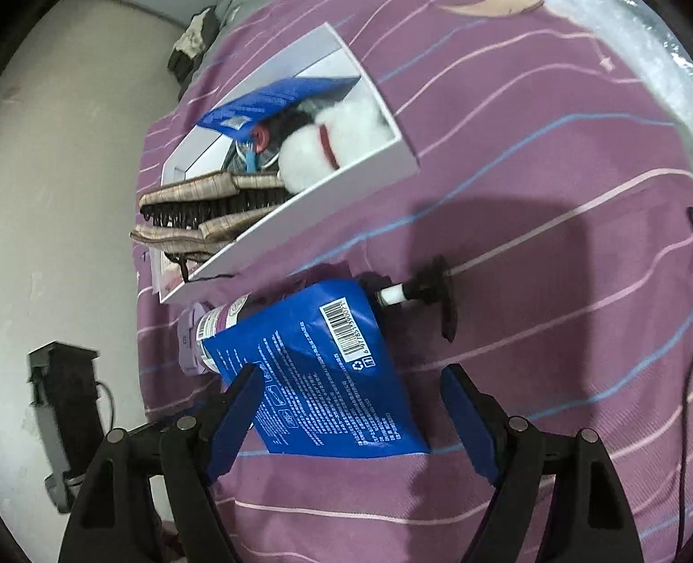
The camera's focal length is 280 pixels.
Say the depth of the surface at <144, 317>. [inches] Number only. 9.9
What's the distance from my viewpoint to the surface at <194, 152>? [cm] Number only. 28.8
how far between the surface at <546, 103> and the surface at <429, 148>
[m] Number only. 0.081
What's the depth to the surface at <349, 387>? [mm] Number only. 125
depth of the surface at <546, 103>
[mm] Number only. 96
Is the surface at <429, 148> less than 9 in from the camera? yes
